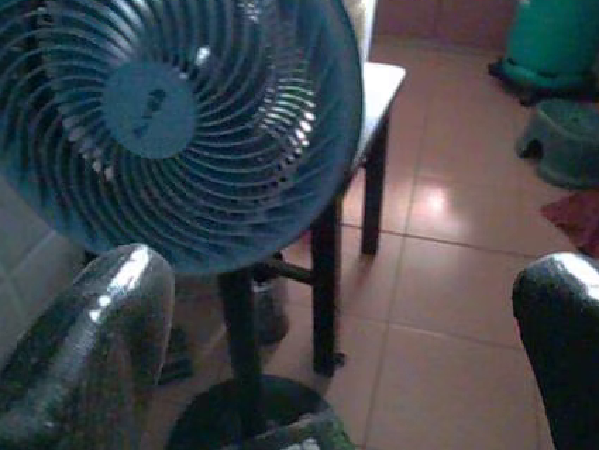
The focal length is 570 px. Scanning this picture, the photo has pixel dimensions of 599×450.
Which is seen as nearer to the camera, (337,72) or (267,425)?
(337,72)

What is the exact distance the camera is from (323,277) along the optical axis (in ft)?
2.745

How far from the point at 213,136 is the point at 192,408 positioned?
65.3cm

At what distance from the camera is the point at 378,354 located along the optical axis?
1016 millimetres

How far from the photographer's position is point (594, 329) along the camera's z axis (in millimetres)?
75

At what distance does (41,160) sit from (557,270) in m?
0.374

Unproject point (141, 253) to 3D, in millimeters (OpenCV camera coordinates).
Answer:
(-25, 4, 89)

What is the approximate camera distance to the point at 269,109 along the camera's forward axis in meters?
0.347

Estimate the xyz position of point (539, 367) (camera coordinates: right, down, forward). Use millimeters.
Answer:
(39, 23, 92)

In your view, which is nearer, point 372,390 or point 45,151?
point 45,151

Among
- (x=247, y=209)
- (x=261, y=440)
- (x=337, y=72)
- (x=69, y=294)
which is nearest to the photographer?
(x=69, y=294)

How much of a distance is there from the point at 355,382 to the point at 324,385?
0.054 metres

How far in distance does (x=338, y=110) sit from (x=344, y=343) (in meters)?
0.758

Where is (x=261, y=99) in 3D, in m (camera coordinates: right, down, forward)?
(-0.023, -0.075, 0.345)

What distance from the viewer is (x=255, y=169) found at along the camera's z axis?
362 mm

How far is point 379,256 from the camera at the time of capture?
121.9 cm

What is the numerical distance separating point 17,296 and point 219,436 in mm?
367

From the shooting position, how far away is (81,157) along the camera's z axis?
0.383m

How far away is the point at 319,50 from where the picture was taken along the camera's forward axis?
33.0 centimetres

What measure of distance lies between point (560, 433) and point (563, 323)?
18mm

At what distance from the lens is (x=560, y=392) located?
0.085 metres

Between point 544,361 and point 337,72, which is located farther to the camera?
point 337,72

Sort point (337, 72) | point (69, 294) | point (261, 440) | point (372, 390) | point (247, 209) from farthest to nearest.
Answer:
point (372, 390) → point (261, 440) → point (247, 209) → point (337, 72) → point (69, 294)
